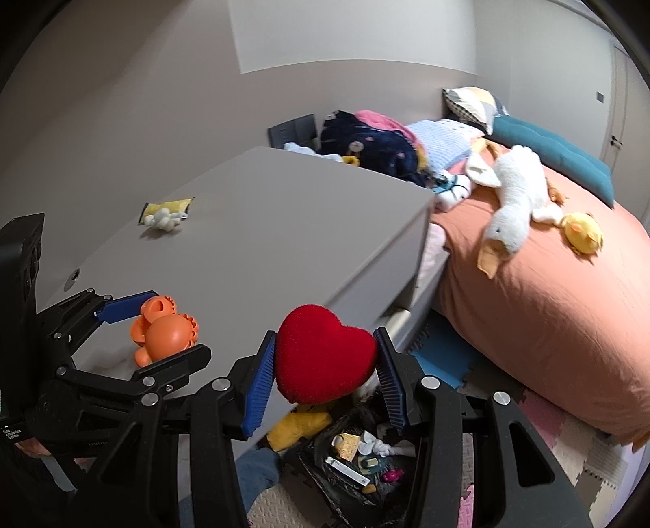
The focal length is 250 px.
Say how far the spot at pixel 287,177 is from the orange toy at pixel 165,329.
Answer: ~37.2cm
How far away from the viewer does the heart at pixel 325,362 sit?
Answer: ~10.1cm
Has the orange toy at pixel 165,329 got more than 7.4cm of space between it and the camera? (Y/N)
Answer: Y
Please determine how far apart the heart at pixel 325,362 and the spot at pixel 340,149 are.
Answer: ~64.6cm
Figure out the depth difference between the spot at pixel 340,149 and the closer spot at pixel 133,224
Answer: ~20.1cm
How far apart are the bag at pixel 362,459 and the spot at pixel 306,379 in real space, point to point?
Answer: ~81.0cm
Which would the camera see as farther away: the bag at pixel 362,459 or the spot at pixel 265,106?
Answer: the bag at pixel 362,459
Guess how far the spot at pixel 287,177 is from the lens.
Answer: ~43.4cm
